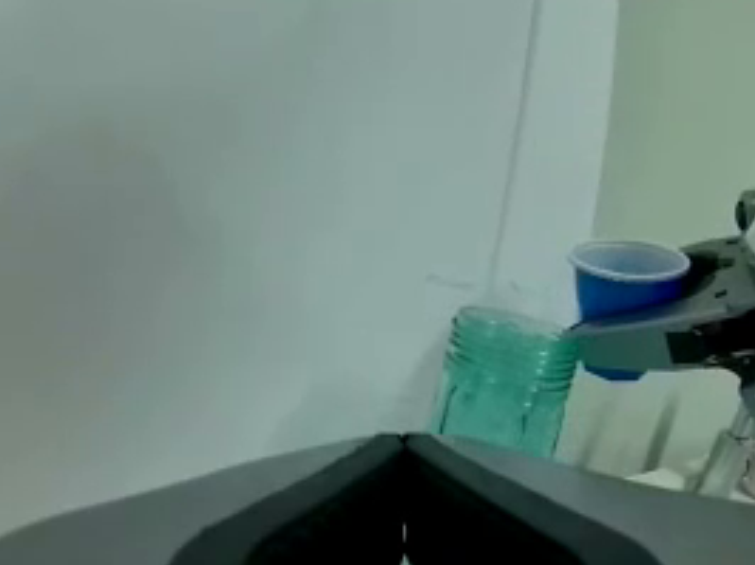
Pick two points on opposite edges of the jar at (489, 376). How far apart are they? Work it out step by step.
Actual size: about 5.8 cm
Endpoints: (445, 366), (567, 394)
Size in pixels = sqrt((567 - 445)^2 + (394 - 366)^2) = 125 px
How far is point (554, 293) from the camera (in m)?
0.344
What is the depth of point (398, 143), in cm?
29.6
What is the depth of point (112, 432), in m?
0.237
